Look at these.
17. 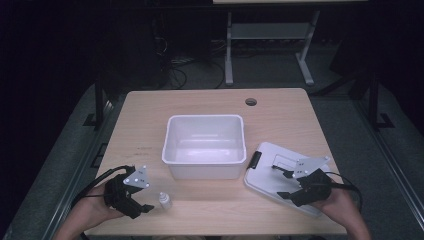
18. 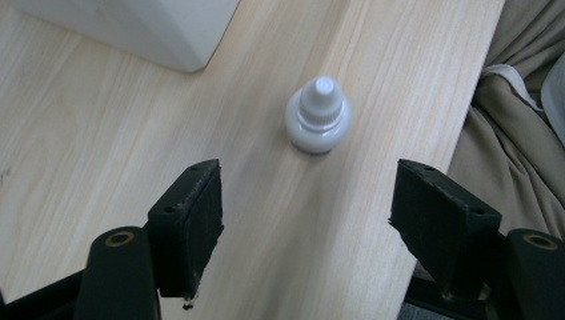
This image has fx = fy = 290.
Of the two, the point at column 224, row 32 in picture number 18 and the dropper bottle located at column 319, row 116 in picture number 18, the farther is the point at column 224, row 32 in picture number 18.
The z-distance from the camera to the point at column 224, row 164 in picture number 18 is 0.18 metres.
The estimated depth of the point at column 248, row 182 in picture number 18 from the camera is 0.18 metres.
